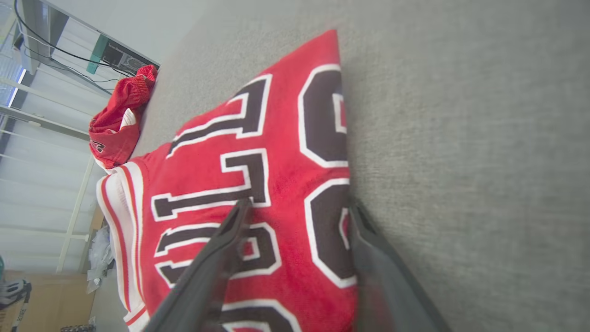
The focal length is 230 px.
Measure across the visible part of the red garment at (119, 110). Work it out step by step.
Physical span ≈ 17.1 cm
Edges: (103, 168), (129, 78)
Span in pixels = sqrt((129 - 103)^2 + (168 - 78)^2) = 94 px
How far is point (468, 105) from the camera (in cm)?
6.9
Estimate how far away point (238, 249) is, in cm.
8.5
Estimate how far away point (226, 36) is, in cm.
24.2
